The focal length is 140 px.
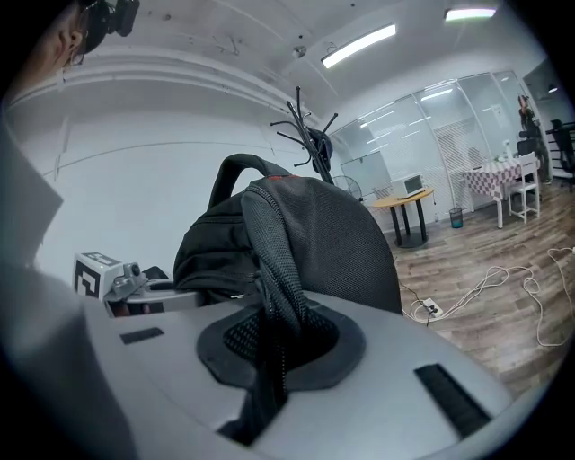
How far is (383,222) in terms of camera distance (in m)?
2.553

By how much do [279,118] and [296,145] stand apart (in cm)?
71.6

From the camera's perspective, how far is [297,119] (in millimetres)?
655

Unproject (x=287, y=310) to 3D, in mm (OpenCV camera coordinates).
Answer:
(0, 57, 83)

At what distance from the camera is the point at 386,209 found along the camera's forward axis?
8.044 feet

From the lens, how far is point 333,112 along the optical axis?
2304 mm

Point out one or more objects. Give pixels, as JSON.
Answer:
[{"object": "pack", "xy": [333, 243]}]

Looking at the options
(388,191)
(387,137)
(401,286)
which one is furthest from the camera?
(388,191)

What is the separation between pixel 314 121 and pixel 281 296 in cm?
340.3

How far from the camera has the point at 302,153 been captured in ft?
8.718

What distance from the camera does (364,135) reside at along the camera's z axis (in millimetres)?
2252

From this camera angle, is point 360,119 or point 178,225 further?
point 360,119

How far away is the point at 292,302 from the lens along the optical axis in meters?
0.085

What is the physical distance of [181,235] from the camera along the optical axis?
912mm

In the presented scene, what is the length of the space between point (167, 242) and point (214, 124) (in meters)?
1.470

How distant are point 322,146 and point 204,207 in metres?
1.059

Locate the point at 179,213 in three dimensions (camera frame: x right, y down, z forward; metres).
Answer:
(-0.892, -0.105, 0.932)

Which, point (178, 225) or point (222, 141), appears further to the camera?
point (222, 141)
